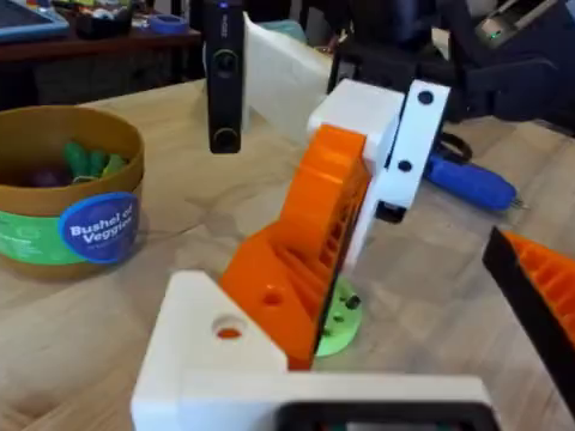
distance camera pixel (467, 201)
Give it in m. Just the number.
0.548
Tell me the distance from the viewpoint to pixel (524, 113). Give it in m. Just the number.
0.275
I'd like to know the distance between pixel (524, 113) and pixel (467, 201). Give it in m. Just the number.
0.287
I want to know how far pixel (544, 301) is from pixel (210, 408). Give it in m. Just the number.
0.105
